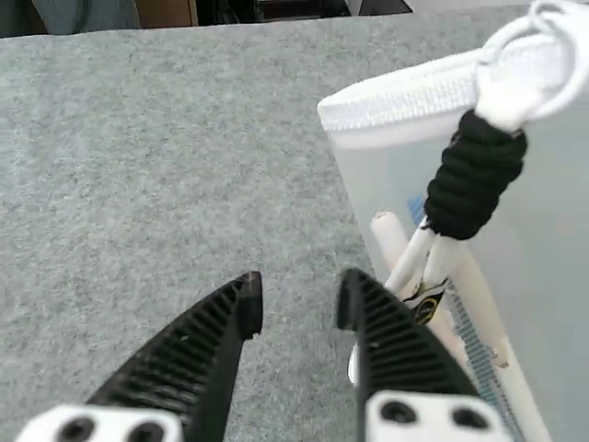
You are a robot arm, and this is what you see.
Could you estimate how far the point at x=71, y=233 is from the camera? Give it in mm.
about 293 mm
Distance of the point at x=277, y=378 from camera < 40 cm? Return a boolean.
true
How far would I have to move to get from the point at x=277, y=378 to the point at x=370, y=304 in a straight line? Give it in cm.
about 15.8 cm
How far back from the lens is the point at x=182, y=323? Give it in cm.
about 10.3 cm
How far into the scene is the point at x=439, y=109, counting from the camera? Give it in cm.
about 11.8 cm
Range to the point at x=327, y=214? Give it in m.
about 0.318 m
